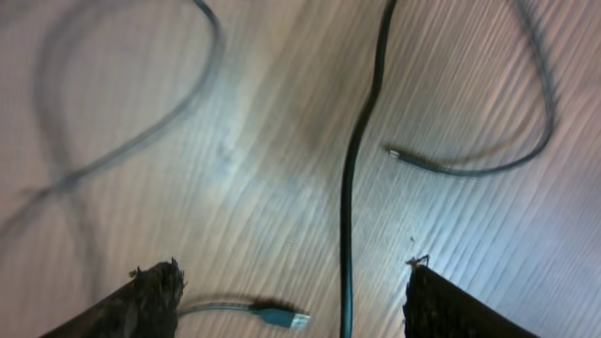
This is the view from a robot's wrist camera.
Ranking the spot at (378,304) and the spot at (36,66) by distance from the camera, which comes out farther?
spot at (378,304)
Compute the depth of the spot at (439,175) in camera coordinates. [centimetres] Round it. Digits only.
22
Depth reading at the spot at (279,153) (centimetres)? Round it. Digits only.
21
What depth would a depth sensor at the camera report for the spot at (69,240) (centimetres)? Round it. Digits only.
22
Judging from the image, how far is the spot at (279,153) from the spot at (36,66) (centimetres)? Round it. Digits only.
17
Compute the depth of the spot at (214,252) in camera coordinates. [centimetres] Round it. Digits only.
23
